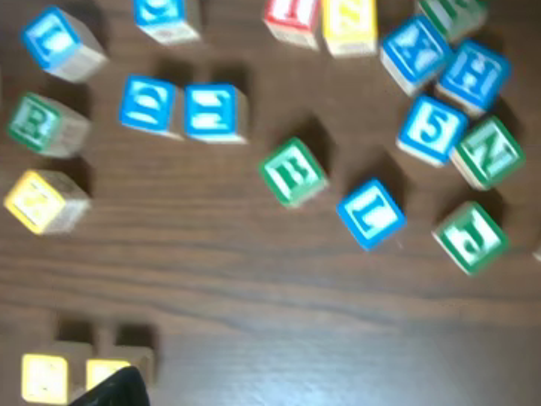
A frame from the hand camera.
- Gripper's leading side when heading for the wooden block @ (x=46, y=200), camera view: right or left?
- left
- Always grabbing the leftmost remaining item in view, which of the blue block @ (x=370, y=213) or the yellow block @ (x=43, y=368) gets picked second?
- the blue block
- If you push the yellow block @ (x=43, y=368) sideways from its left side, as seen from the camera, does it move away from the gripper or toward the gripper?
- toward the gripper
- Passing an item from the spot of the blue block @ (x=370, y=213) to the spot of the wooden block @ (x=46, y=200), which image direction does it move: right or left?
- left
